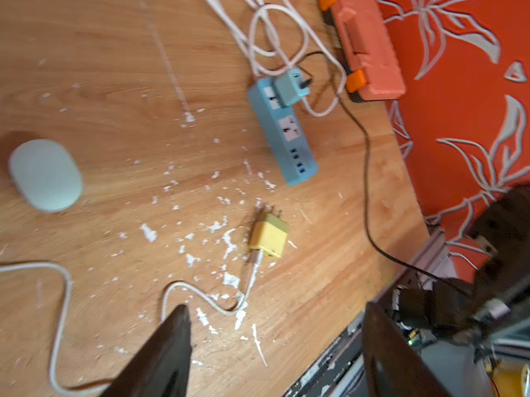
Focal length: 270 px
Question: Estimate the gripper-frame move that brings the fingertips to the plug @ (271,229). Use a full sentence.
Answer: The fingertips will meet the plug @ (271,229) after a gripper-frame move of 4 mm left, 147 mm down and 218 mm forward.

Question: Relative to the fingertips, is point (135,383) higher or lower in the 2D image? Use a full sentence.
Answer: In the 2D image, point (135,383) appears lower than the fingertips.

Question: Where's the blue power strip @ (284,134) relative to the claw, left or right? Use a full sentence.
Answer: Relative to my fingers, the blue power strip @ (284,134) is on my right.

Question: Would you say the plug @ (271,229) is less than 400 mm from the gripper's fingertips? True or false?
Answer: True.

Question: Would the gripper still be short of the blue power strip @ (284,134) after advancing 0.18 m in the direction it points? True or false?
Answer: True.

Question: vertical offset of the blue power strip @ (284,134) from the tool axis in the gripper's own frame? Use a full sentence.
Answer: For the arm to point straight at the blue power strip @ (284,134), its up/down shift in the tool frame is 64 mm down.

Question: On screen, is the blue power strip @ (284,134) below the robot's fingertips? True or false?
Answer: False.

